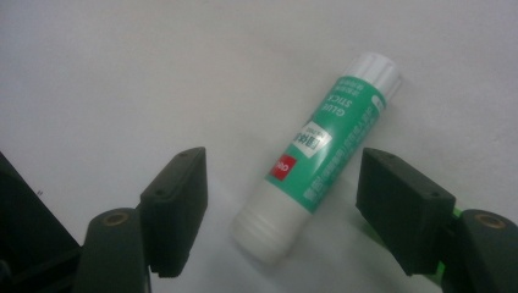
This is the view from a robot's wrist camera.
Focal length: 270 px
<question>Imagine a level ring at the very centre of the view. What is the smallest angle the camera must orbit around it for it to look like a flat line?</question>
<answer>73°</answer>
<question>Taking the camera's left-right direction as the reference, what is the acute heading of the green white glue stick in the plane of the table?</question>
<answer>53°</answer>
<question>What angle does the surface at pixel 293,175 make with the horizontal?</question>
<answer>5°</answer>
